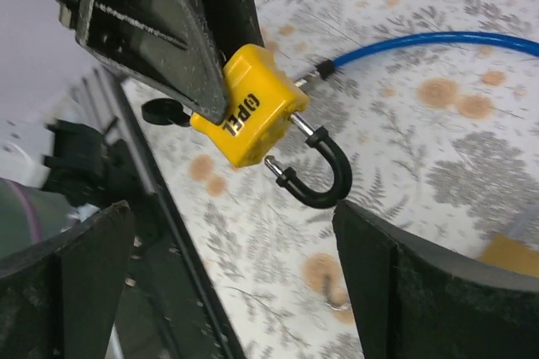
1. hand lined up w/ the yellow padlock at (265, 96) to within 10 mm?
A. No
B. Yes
A. No
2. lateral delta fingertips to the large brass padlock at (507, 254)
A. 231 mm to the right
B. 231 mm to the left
A. 231 mm to the right
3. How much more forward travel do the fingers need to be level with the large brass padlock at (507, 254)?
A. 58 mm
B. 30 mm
A. 58 mm
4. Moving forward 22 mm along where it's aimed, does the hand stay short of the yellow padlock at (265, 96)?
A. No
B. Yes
B. Yes
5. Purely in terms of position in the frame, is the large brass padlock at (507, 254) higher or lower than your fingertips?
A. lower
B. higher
A. lower
